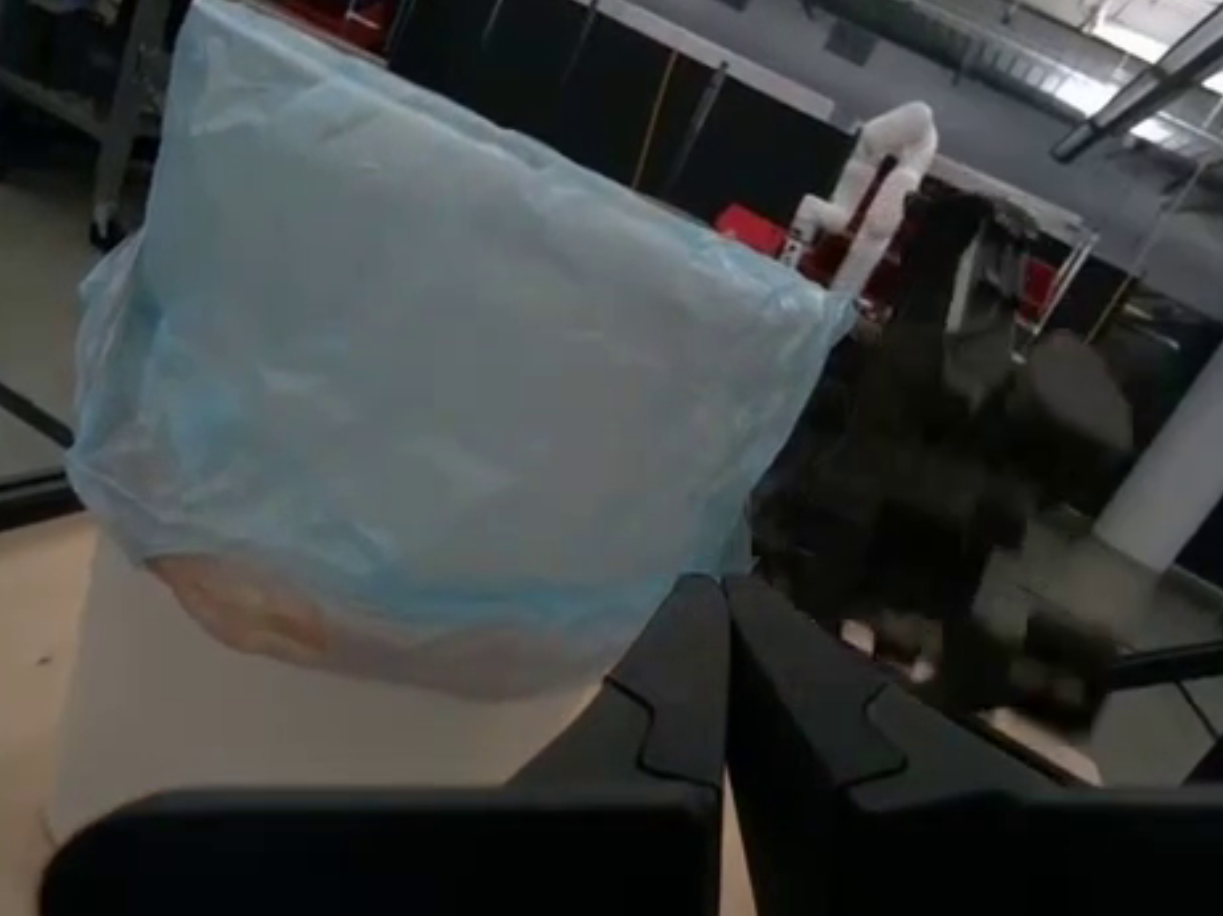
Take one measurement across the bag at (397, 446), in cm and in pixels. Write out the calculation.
Real size ≈ 13.4 cm
Endpoints: (304, 662), (530, 142)
Apparent size = √((530 − 304)² + (662 − 142)²) = 567 px
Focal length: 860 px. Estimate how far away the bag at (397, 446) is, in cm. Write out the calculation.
Depth = focal length × real size ÷ apparent size = 860 × 13.4 ÷ 567 = 20.3 cm
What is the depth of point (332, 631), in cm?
19.9
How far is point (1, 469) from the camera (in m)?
1.756
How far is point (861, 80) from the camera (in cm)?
458.4
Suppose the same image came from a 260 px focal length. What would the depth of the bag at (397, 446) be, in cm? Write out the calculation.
Depth = focal length × real size ÷ apparent size = 260 × 13.4 ÷ 567 = 6.1 cm
